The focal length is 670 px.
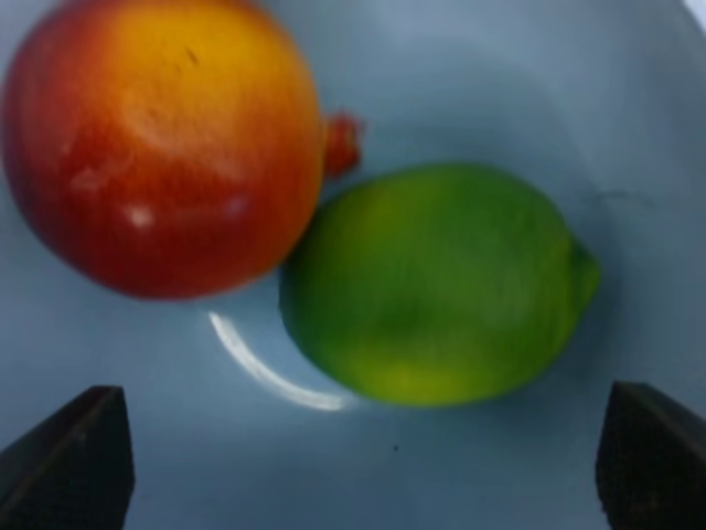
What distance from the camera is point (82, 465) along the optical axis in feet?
0.316

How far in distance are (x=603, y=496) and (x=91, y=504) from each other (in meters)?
0.085

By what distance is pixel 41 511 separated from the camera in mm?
85

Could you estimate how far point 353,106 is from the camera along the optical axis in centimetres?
21.0

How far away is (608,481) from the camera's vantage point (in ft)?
0.385

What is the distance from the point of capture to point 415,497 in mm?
216

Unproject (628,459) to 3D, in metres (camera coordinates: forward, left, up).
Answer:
(0.109, -0.044, -0.031)

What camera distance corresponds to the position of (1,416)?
20.0 cm

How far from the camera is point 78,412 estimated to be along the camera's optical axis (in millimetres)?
103

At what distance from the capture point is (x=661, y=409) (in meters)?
0.106

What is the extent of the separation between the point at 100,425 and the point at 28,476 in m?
0.017

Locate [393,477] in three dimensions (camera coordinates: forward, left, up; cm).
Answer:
(21.8, -1.2, -6.8)

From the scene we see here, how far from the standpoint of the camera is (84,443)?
9.7 centimetres

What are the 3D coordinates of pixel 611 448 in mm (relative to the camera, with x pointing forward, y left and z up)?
(115, -44, -31)

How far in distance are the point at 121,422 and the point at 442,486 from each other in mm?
131
